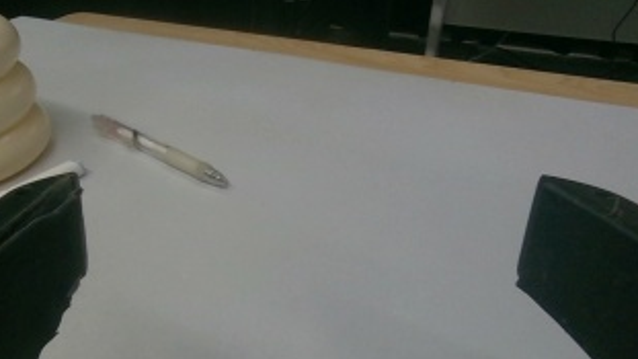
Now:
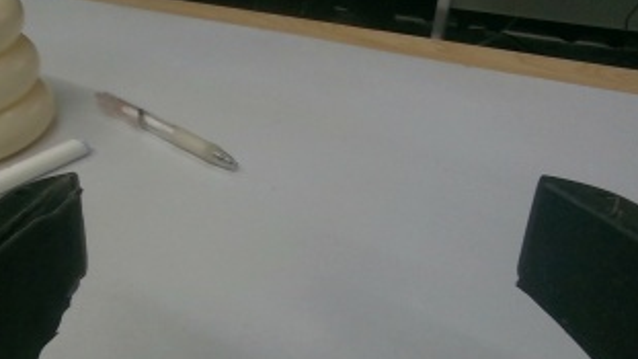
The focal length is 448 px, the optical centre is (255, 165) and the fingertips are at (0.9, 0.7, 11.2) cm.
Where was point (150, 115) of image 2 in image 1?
[144, 136]
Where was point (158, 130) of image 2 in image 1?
[152, 150]
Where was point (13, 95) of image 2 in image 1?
[10, 119]
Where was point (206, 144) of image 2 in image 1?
[197, 162]
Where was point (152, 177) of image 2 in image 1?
[146, 195]
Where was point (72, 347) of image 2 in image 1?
[71, 358]
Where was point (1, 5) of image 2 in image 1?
out of view
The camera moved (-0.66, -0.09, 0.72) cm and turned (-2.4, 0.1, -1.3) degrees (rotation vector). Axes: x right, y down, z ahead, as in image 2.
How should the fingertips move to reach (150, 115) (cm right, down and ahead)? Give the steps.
Match in image 1: (144, 136)
Lens distortion: small
Without the rotation = (144, 136) rotated by (2.4, -0.1, 1.3) degrees = (144, 115)
Shift in x = 144 - 150 = -6 px, too small to triangulate
Depth by eye ≈ 31.3 cm
Right of the camera = (x - centre x) * depth / focal length = (150 - 255) * 31.3 / 448 = -7.3 cm
Down from the camera = (y - centre y) * depth / focal length = (115 - 165) * 31.3 / 448 = -3.5 cm
Offset = (right, down, depth) - fingertips = (-7.3, -3.5, 31.3) - (0.9, 0.7, 11.2) = (-8.2, -4.2, 20.1) cm
Between the fingers? no
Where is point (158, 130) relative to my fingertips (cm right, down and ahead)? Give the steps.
Match in image 1: (152, 150)
Lens distortion: small
Without the rotation = (152, 150) rotated by (2.4, -0.1, 1.3) degrees = (152, 129)
Shift in x = 152 - 158 = -6 px, too small to triangulate
Depth by eye ≈ 30.3 cm
Right of the camera = (x - centre x) * depth / focal length = (158 - 255) * 30.3 / 448 = -6.6 cm
Down from the camera = (y - centre y) * depth / focal length = (130 - 165) * 30.3 / 448 = -2.4 cm
Offset = (right, down, depth) - fingertips = (-6.6, -2.4, 30.3) - (0.9, 0.7, 11.2) = (-7.5, -3.1, 19.1) cm
Between the fingers? no
